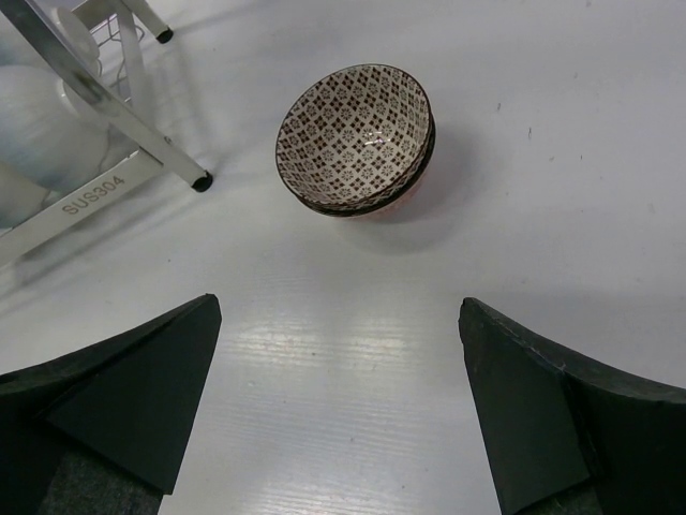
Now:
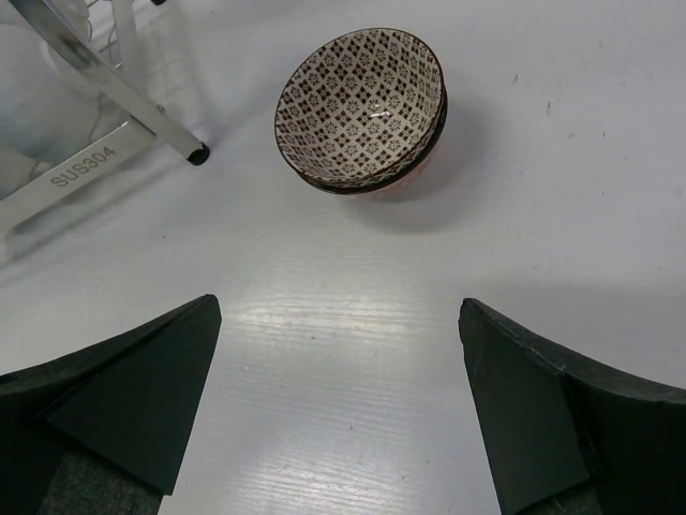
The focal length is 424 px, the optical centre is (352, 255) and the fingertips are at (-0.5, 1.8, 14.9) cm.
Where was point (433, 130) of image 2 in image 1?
[423, 156]
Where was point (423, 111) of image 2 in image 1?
[414, 138]
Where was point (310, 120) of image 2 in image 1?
[308, 148]
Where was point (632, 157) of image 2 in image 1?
[607, 176]
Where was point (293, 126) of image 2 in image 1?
[292, 154]
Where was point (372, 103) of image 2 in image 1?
[366, 132]
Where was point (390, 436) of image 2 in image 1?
[389, 446]
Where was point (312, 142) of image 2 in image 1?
[310, 168]
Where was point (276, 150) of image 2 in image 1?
[277, 177]
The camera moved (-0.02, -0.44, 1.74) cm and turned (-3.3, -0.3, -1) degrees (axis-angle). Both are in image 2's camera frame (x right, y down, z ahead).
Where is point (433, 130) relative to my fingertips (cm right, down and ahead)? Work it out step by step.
Match in image 1: (423, 156)
Lens distortion: small
With the camera's turn undone = (423, 156) rotated by (3.3, 0.3, 1) degrees = (428, 131)
Shift in x = 428 − 433 = -5 px, too small to triangulate
Estimated depth ≈ 26.0 cm
Right of the camera = (x − centre x) × depth / focal length = (433 − 352) × 26.0 / 424 = 5.0 cm
Down from the camera = (y − centre y) × depth / focal length = (130 − 255) × 26.0 / 424 = -7.7 cm
From the fingertips = (right, down, depth) − fingertips = (5.0, -7.7, 26.0) − (-0.5, 1.8, 14.9) = (5.5, -9.5, 11.1) cm
Would closing now pinch that exact spot? no
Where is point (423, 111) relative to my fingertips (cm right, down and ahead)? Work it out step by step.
Match in image 1: (414, 138)
Lens distortion: small
With the camera's turn undone = (414, 138) rotated by (3.3, 0.3, 1) degrees = (420, 112)
Shift in x = 420 − 423 = -3 px, too small to triangulate
Estimated depth ≈ 29.6 cm
Right of the camera ≈ 5.1 cm
Down from the camera ≈ -10.2 cm
From the fingertips = (right, down, depth) − fingertips = (5.1, -10.2, 29.6) − (-0.5, 1.8, 14.9) = (5.6, -12.0, 14.7) cm
Would closing now pinch that exact spot? no
